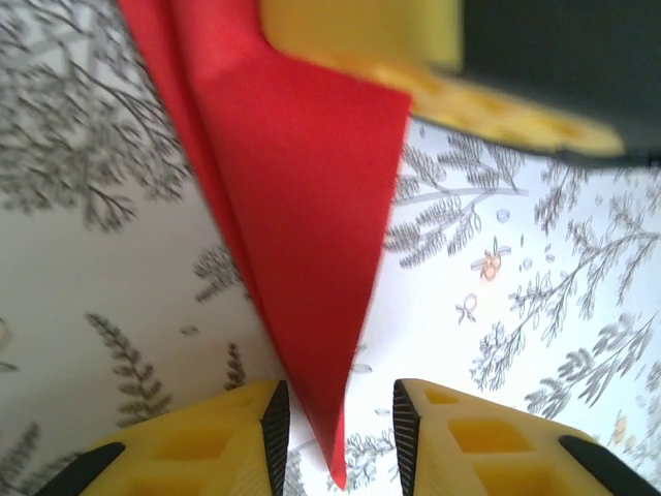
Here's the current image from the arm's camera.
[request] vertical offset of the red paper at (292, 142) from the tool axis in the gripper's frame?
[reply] Up by 57 mm.
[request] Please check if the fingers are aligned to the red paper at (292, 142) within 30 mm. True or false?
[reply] False.
